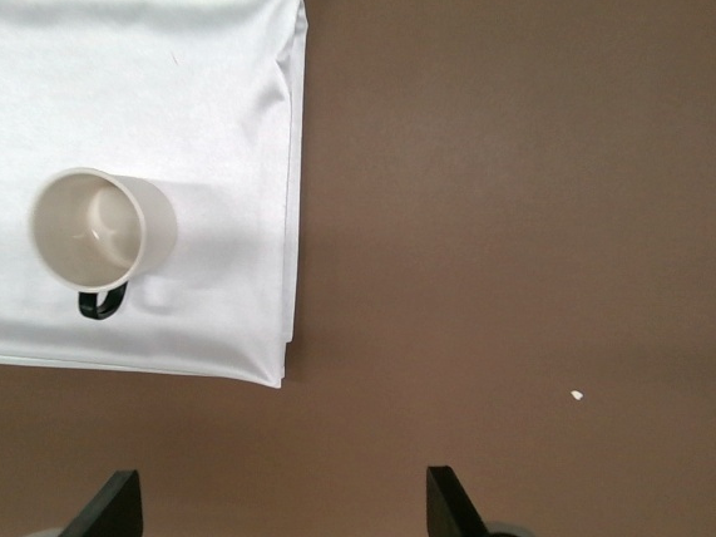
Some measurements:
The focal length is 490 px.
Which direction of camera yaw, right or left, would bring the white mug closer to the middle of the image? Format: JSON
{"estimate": "left"}
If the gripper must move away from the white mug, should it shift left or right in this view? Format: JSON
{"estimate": "right"}
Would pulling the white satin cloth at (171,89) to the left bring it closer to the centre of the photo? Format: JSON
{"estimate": "no"}
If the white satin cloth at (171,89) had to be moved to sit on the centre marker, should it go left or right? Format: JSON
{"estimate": "right"}
